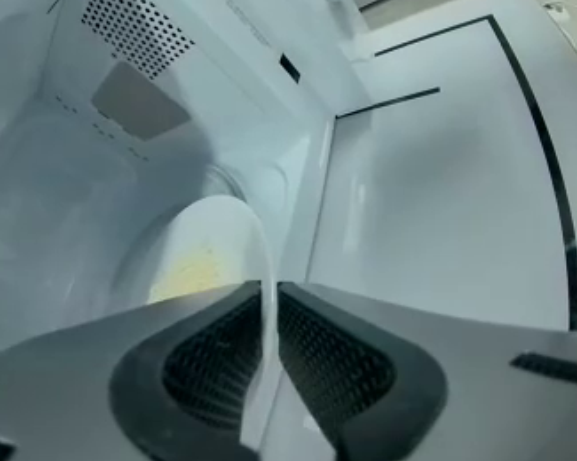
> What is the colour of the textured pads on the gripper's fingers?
The textured pads are black.
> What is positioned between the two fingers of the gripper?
The edge of a pale, dish-like object is between the two fingers.
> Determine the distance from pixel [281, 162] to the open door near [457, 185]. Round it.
approx. 12 cm
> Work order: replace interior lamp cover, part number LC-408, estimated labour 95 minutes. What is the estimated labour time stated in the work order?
95 minutes
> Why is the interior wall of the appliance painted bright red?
The interior wall is white, not red.
